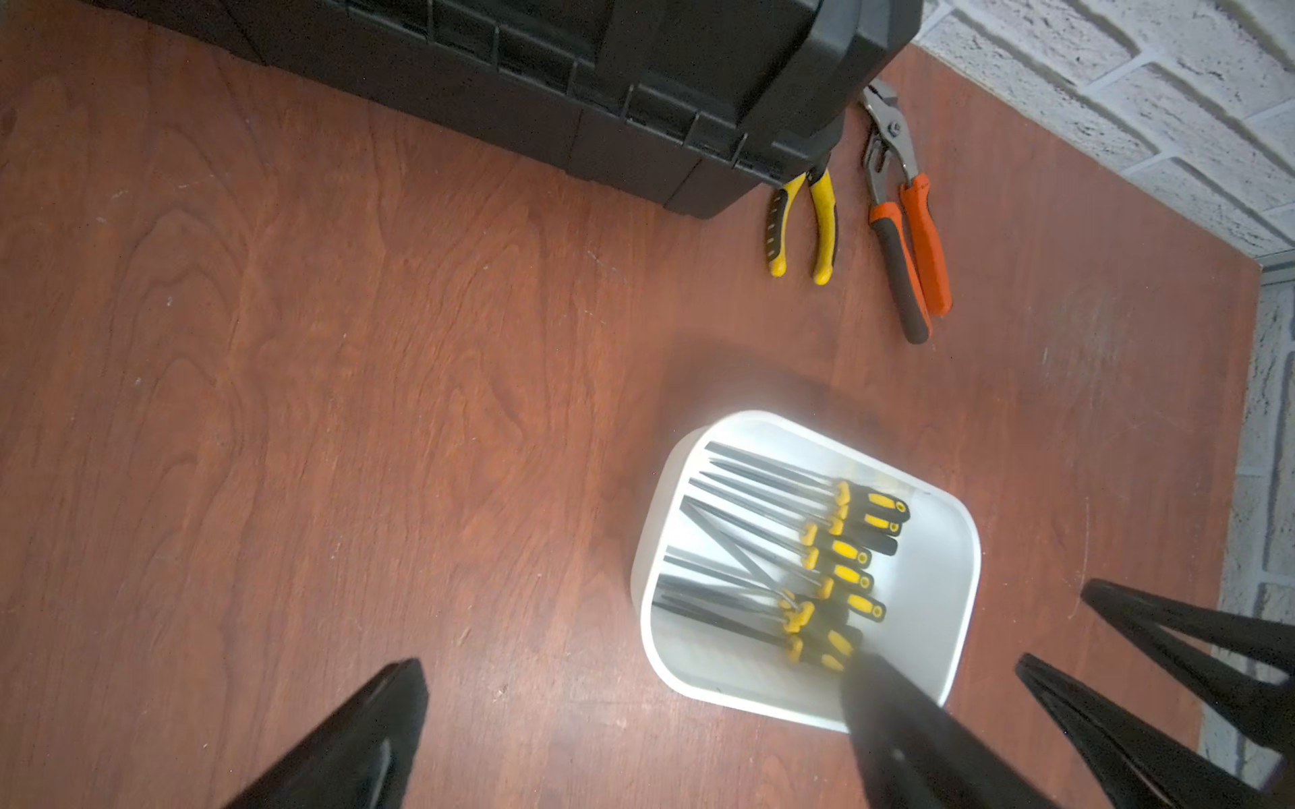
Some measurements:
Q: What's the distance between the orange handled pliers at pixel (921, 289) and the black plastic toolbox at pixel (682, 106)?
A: 29.0 cm
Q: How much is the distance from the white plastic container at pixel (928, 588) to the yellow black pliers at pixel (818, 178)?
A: 31.0 cm
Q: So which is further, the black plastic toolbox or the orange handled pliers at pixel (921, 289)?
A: the orange handled pliers
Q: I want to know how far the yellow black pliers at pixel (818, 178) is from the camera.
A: 35.5 cm
